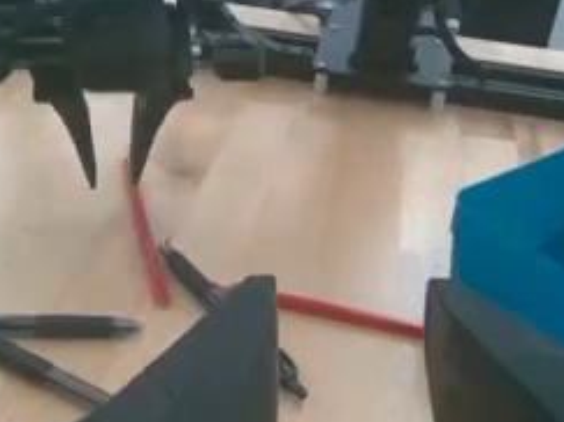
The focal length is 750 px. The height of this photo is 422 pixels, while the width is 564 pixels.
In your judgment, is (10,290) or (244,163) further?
(244,163)

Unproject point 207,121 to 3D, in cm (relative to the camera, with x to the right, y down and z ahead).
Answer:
(-6.2, -7.4, 62.5)

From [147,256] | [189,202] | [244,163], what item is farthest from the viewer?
[244,163]

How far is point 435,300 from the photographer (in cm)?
10.2

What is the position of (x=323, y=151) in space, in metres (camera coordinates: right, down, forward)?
(0.033, -0.047, 0.600)

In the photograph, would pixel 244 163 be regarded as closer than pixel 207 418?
No

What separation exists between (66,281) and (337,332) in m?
0.158

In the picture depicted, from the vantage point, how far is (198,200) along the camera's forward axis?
52.3cm

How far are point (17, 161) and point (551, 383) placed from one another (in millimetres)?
519

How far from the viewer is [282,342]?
41.1 centimetres

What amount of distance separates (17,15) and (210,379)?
381 millimetres

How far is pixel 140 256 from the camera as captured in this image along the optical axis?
1.517ft

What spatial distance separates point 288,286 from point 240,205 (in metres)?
0.092

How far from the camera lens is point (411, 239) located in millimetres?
505

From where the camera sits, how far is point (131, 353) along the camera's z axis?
392 millimetres

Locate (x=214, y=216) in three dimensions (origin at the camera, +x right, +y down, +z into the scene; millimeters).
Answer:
(-45, 4, 508)

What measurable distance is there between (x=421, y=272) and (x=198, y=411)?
1.379 feet

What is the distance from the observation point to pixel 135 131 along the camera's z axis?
1.578 ft

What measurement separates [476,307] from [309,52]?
24.99 inches

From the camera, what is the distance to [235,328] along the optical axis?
8.7 cm

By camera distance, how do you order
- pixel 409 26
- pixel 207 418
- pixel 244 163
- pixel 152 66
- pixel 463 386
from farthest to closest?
pixel 409 26 → pixel 244 163 → pixel 152 66 → pixel 463 386 → pixel 207 418

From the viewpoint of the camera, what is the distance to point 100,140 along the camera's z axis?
580mm

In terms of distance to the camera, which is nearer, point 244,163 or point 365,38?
point 244,163
